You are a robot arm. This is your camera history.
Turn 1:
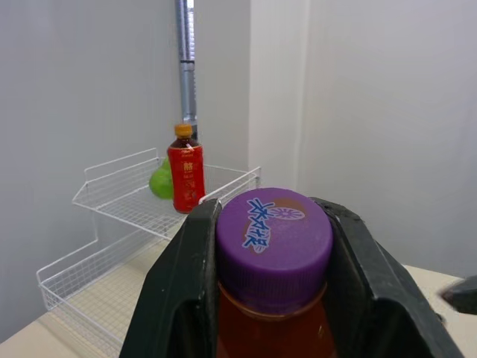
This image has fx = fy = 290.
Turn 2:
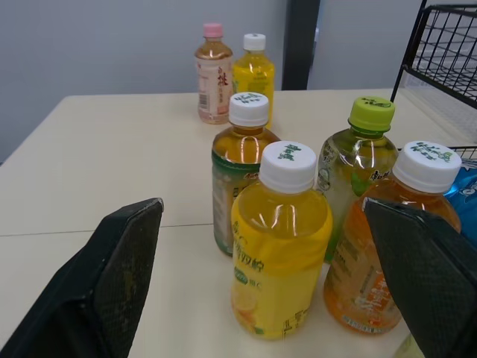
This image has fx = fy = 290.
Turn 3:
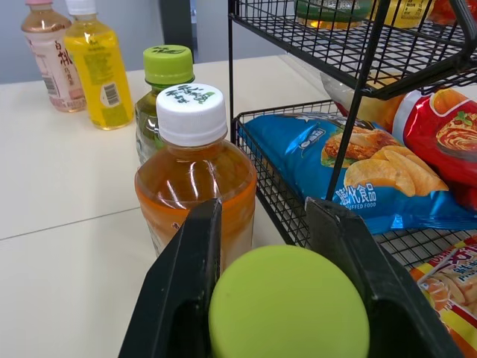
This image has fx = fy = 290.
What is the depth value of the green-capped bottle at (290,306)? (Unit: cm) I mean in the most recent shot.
around 5.8 cm

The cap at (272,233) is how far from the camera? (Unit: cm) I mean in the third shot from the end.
around 7.5 cm

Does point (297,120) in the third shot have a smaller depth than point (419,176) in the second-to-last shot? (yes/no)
no

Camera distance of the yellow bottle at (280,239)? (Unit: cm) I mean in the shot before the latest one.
around 16.2 cm

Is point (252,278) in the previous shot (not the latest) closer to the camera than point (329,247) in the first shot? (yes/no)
no

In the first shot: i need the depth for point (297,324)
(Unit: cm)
around 7.6 cm

